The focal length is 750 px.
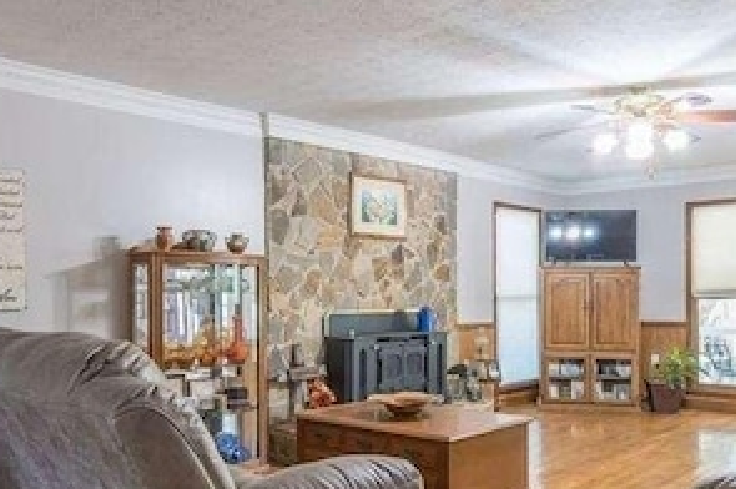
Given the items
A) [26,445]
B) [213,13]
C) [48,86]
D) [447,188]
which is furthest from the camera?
[447,188]

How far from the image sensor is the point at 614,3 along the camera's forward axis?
3252 mm

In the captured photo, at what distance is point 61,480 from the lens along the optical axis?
6.53ft

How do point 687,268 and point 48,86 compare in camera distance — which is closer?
point 48,86

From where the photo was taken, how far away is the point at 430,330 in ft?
20.4

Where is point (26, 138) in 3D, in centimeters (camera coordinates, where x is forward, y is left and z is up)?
(433, 191, 58)

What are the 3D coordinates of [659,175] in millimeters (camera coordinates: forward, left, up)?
(7531, -2984, 685)

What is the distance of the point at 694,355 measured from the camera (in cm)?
725

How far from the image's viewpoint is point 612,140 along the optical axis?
4.56m

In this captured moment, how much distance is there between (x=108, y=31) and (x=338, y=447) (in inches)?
94.5

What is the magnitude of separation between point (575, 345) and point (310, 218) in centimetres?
327

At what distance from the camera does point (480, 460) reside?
362cm

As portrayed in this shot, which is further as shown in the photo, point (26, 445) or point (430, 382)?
point (430, 382)

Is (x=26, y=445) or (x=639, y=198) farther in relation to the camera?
(x=639, y=198)

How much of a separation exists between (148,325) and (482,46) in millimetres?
2533

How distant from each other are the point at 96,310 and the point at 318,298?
173 centimetres

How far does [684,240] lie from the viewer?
7468mm

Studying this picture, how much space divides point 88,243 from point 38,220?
318 millimetres

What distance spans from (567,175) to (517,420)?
454 cm

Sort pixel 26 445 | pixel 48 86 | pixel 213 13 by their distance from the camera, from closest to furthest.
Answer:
pixel 26 445 < pixel 213 13 < pixel 48 86

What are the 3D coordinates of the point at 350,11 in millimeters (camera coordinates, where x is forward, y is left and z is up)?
(3412, 70, 1031)

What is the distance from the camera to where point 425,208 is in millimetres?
6623

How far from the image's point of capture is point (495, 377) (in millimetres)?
6941
